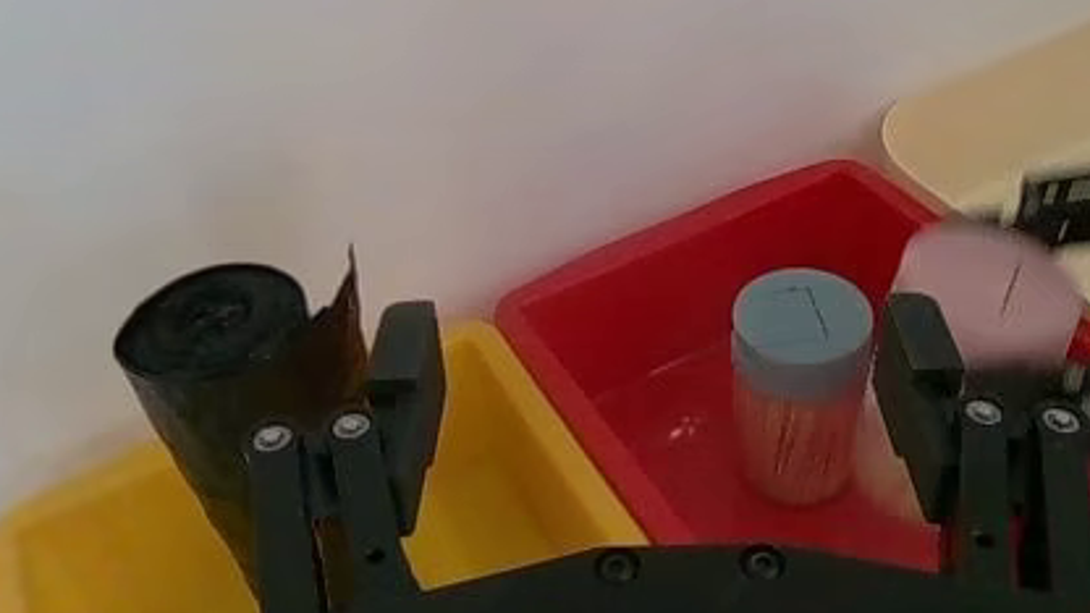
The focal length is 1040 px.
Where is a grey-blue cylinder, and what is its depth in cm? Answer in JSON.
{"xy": [800, 378], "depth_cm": 35.6}
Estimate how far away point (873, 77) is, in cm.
48.2
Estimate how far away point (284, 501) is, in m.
0.136
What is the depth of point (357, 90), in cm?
35.0
